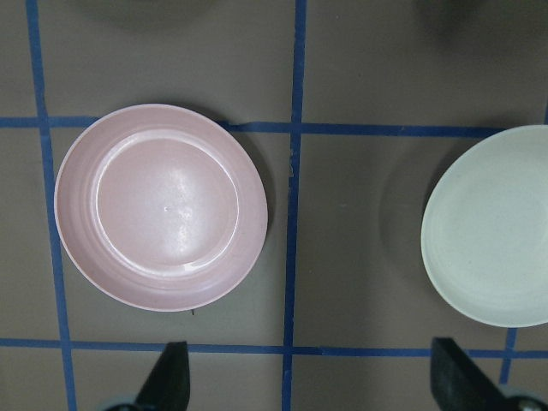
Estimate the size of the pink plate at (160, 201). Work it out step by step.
Actual span ≈ 20.4 cm
Edges: (55, 207), (265, 207)
Span in pixels = 265 - 55 = 210 px
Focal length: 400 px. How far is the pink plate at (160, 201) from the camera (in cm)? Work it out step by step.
Distance from the camera = focal length × actual span / span in pixels = 400 × 20.4 / 210 = 38.9 cm
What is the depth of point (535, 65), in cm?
37.0
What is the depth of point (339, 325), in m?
0.43
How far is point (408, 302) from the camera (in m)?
0.43
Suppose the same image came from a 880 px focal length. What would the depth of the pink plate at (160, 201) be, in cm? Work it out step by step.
Distance from the camera = focal length × actual span / span in pixels = 880 × 20.4 / 210 = 85.5 cm
